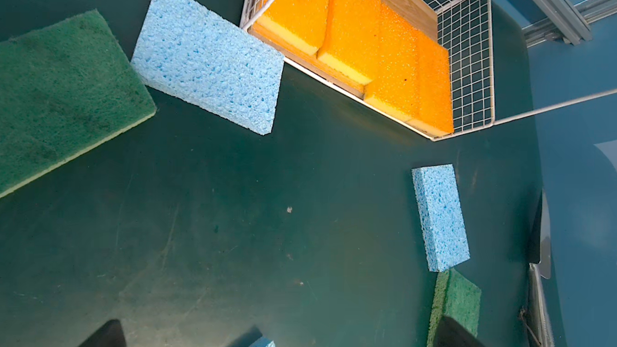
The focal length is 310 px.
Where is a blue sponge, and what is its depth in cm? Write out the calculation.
Pixel: (197, 58)
Edge pixels: (142, 27), (279, 87)
Size in the image = sqrt((279 - 142)^2 + (87 - 27)^2) = 150 px
Real size ≈ 11.5 cm
Depth = focal length * real size / size in the image = 310 * 11.5 / 150 = 23.8 cm
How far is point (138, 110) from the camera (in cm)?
20.5
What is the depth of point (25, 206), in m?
0.181
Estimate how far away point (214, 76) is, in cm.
24.4
